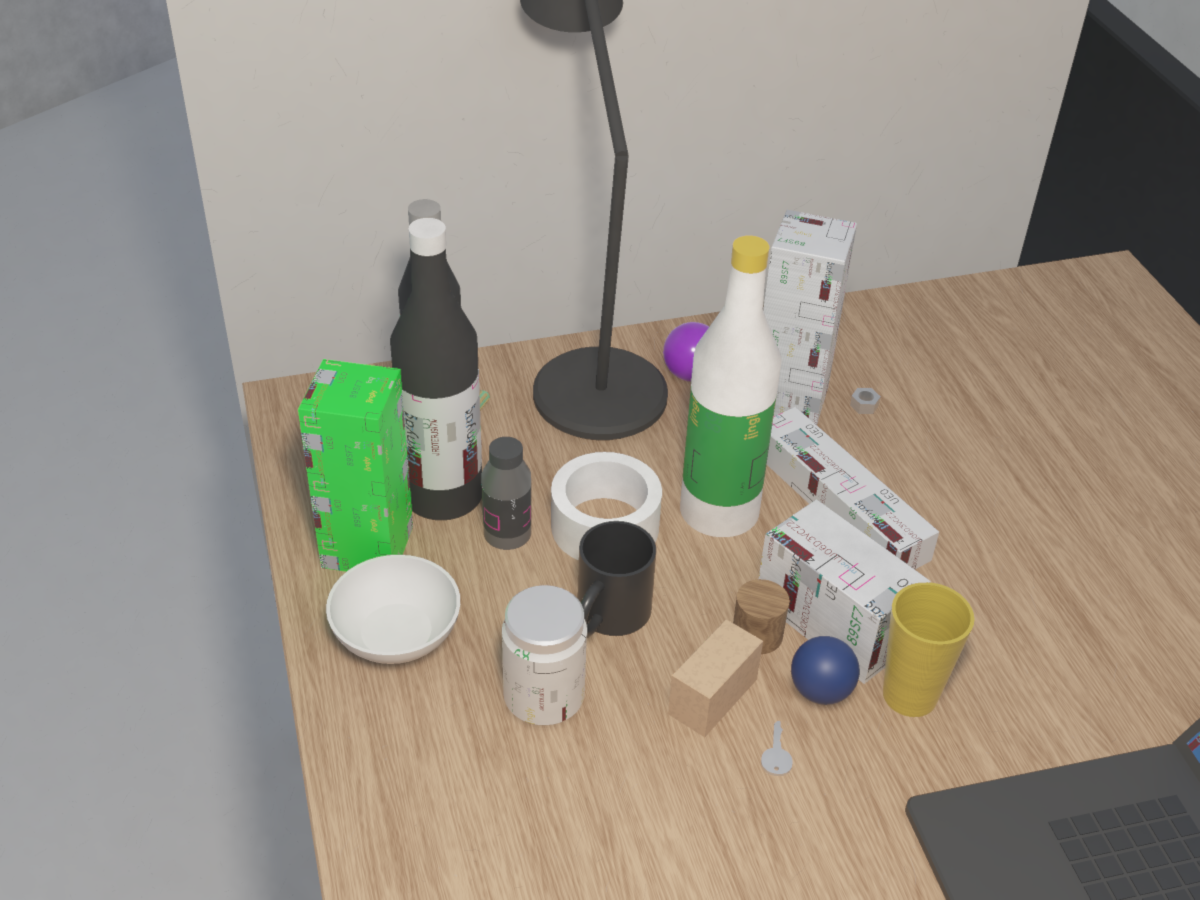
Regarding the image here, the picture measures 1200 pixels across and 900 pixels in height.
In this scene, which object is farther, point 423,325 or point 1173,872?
point 423,325

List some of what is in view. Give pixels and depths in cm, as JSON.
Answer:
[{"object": "jar", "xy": [544, 655], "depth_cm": 112.9}, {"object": "bowl", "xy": [393, 608], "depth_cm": 127.3}]

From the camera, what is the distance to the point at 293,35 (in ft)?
4.911

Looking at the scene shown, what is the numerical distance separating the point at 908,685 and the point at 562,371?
0.512 meters

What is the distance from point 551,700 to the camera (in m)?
1.162

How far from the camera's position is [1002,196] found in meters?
1.910

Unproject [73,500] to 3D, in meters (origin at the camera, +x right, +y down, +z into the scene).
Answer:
(-0.963, 0.092, 2.650)

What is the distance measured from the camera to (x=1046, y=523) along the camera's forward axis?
1.381m

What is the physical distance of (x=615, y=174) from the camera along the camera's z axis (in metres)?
1.247

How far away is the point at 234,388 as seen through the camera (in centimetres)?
289.6

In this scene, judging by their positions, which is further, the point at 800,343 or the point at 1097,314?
the point at 1097,314

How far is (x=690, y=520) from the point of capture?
1360 millimetres

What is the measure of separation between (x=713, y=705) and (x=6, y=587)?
1.730m

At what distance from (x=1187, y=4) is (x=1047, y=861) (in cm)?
243.6

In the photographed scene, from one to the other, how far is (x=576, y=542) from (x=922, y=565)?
32.0cm

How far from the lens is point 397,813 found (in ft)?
3.687

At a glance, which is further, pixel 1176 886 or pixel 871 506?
pixel 871 506

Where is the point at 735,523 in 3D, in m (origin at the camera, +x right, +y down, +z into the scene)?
(0.126, 0.068, 1.345)
